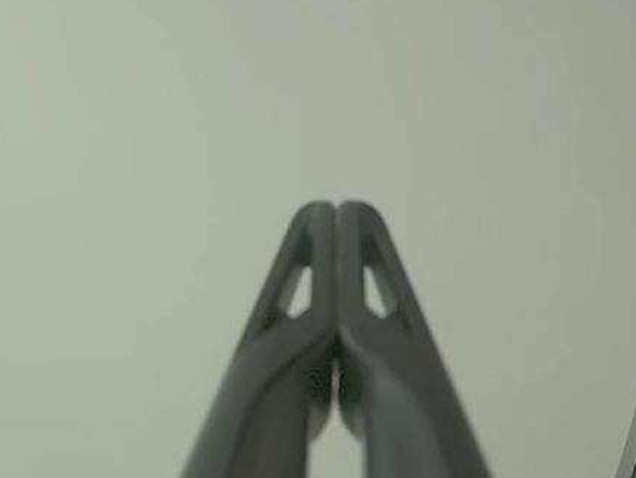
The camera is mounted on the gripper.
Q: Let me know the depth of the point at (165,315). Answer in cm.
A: 78.3 centimeters
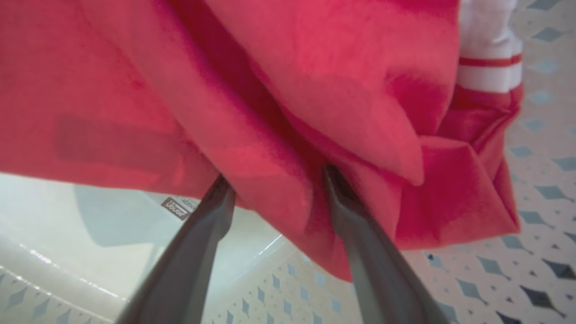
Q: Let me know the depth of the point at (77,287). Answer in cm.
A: 12.8 centimeters
